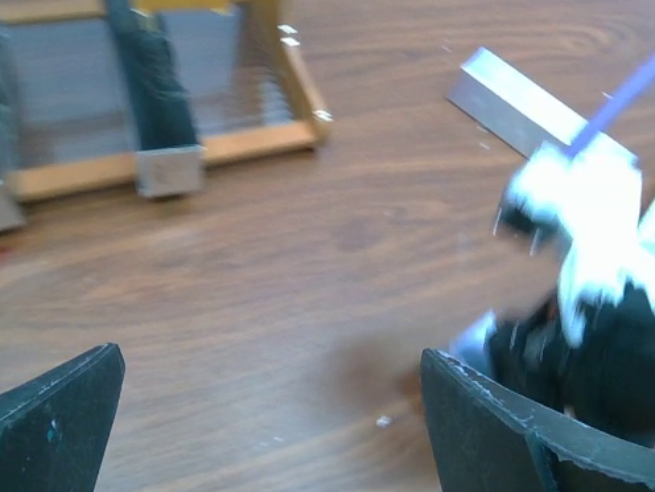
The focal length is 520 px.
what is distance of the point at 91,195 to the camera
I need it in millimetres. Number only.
374
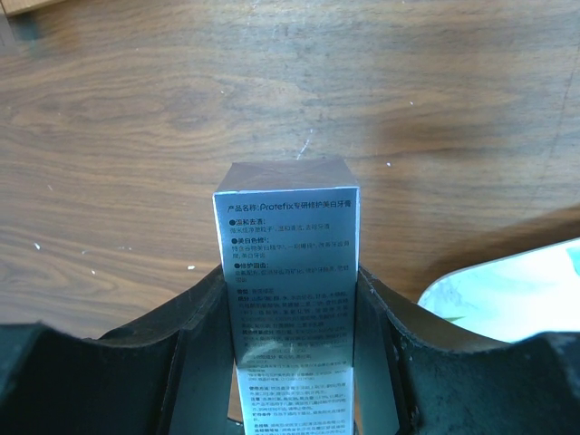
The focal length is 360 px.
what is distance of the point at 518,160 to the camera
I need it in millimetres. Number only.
188
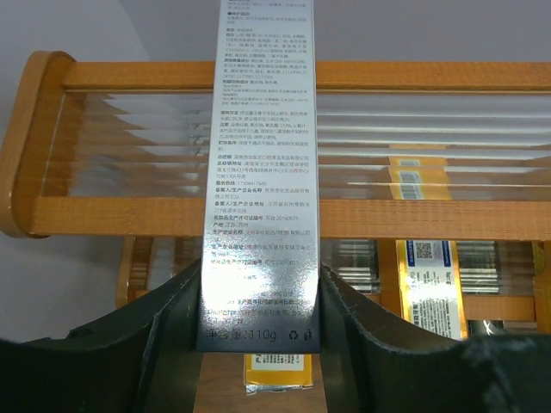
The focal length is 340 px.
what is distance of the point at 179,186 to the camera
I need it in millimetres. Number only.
177
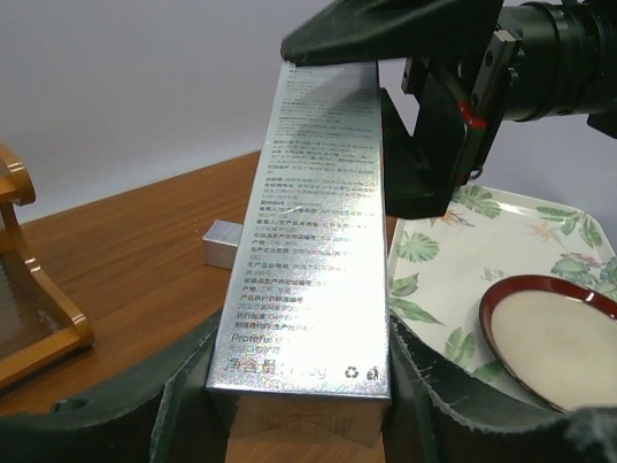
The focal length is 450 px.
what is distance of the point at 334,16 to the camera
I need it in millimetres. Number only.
173
